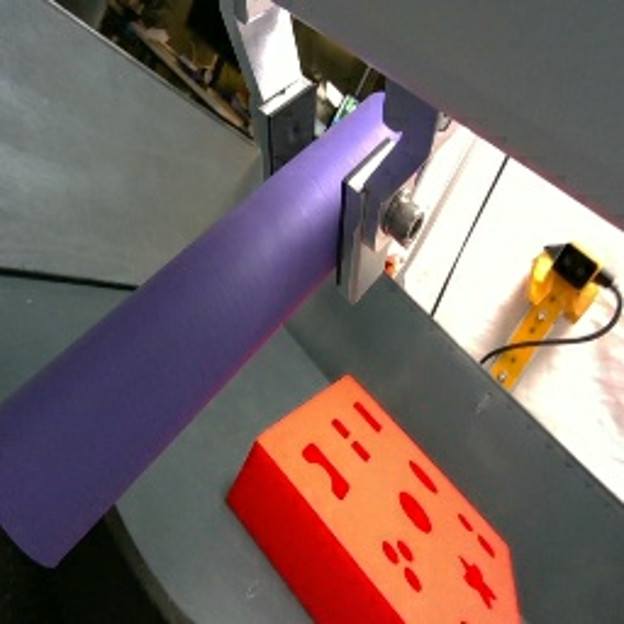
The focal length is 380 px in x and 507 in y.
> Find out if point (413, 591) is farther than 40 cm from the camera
no
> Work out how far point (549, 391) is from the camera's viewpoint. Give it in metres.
about 0.549 m
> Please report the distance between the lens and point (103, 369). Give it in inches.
about 3.6 in
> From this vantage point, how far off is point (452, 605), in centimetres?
about 28.2 cm
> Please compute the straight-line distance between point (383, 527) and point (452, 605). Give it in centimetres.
about 6.3 cm
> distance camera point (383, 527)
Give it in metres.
about 0.298 m
